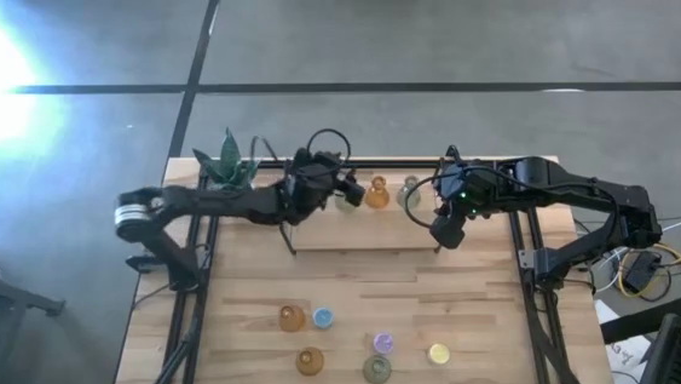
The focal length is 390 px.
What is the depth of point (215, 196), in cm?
72.3
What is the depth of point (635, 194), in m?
0.622
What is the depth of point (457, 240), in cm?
73.7
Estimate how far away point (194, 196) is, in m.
0.701
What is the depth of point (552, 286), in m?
0.922
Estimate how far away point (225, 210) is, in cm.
72.9
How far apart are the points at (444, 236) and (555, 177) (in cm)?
21.6
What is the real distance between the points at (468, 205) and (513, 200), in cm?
11.5
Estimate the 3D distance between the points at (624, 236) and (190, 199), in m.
0.784
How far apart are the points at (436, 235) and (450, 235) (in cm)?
2.7
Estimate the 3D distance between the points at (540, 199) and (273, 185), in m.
0.496
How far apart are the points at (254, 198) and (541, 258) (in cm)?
66.8
